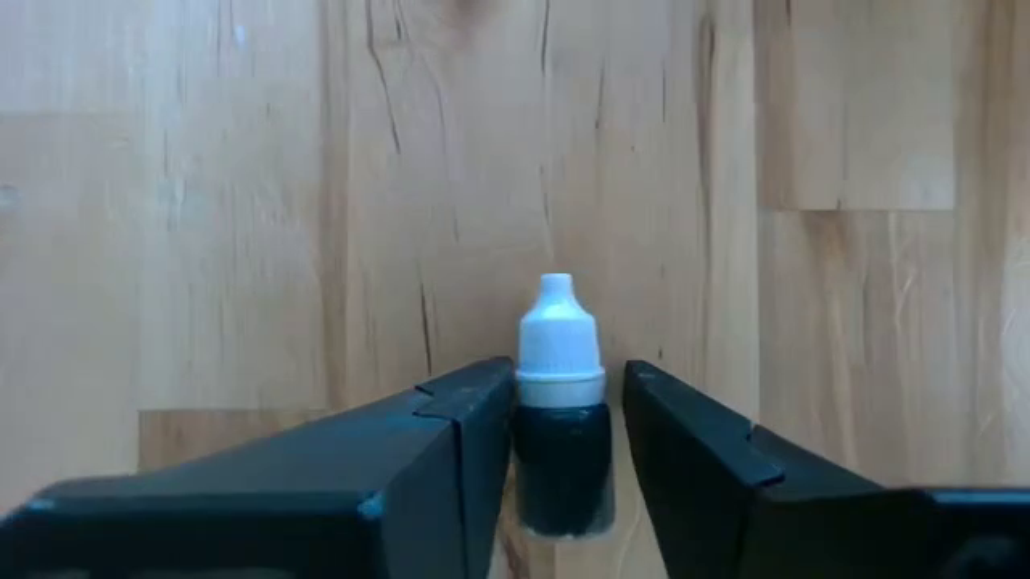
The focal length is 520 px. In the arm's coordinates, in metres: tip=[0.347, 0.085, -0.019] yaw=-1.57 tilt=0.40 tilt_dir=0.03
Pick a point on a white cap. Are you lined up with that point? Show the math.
White cap: pixel (560, 401)
Going straight down, the gripper lands at: (573, 378)
Error right in the image ≈ -0.004 m
Error up in the image ≈ 0.000 m
Image right, in the arm's axes = (cos(yaw), sin(yaw)) = (cos(-1.57), sin(-1.57)) = (0.001, -1.000)
Image up, in the arm's axes = (-sin(yaw), cos(yaw)) = (1.000, 0.001)
Move = error right × image right + error up × image up = -0.004 × (0.001, -1.000) + 0.000 × (1.000, 0.001) = (0.000, 0.004) m
Target = tip + move = (0.347, 0.085) + (0.000, 0.004) = (0.347, 0.089) m
Length of the move = √(0.000² + 0.004²) = 0.004 m
Lined up (within 0.02 m)? 0.004 < 0.02, so yes
